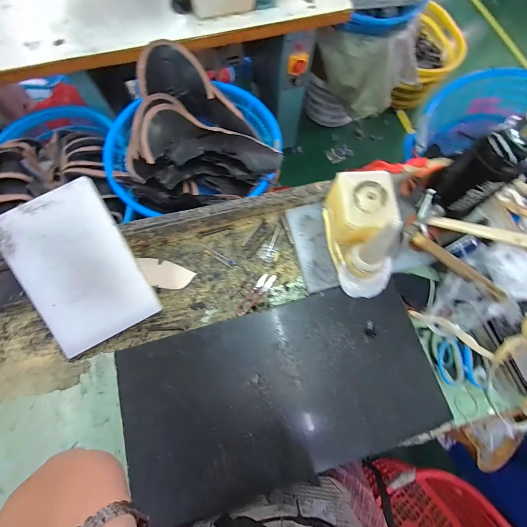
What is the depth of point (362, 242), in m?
0.472
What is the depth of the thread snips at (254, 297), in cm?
59.8
